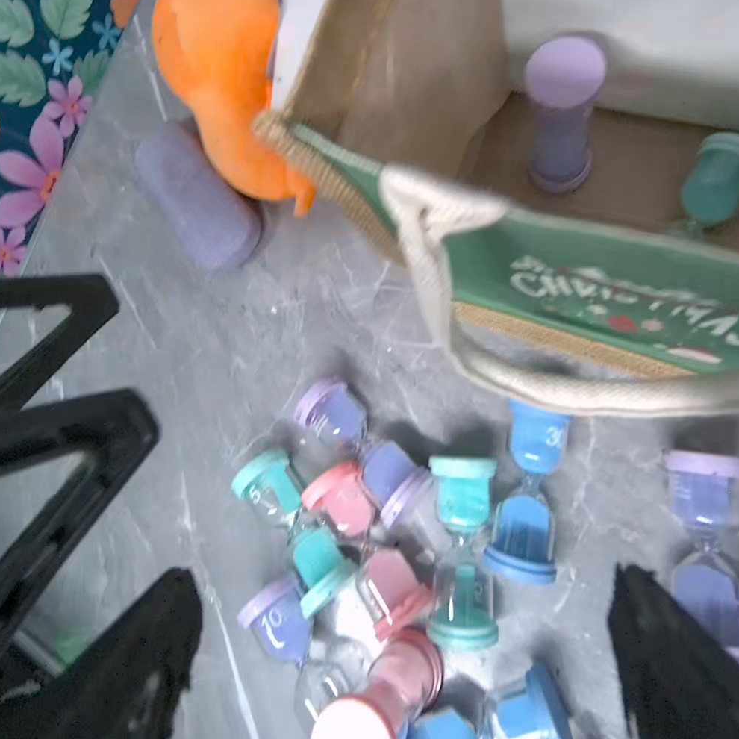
In 'the lilac fabric roll is ___ the camera than the purple hourglass at pixel 565,114', which phrase, farther from or closer to, would make the sentence right?
Answer: farther from
If I tell someone to run a cable straight from the camera to one object, which needs more cable, the lilac fabric roll or the purple hourglass at pixel 565,114?
Answer: the lilac fabric roll
To keep the lilac fabric roll from colliding with the purple hourglass at pixel 565,114, which sideways direction in the image should it not be moved, right or left?
Answer: right
Would pushing the teal hourglass at pixel 723,177 to the left, as seen from the camera, move it toward the purple hourglass at pixel 565,114?
Answer: yes
Suppose the lilac fabric roll was accidentally set down in the teal hourglass at pixel 723,177's spot. To return it, should it go right or left in this view?
Answer: left
